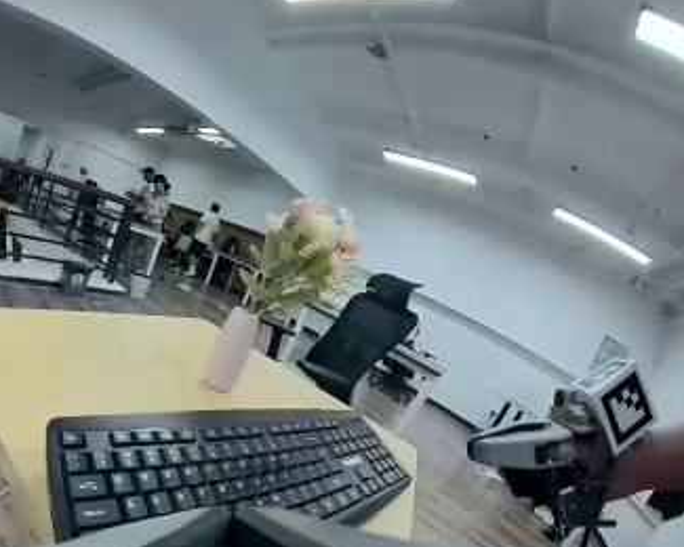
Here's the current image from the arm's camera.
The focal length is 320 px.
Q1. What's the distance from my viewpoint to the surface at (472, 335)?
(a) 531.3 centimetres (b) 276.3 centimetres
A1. a

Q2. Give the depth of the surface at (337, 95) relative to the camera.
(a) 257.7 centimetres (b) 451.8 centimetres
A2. b

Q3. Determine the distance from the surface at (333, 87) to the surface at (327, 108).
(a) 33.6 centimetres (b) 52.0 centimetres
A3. b

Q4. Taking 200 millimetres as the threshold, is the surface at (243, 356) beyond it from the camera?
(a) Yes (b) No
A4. a

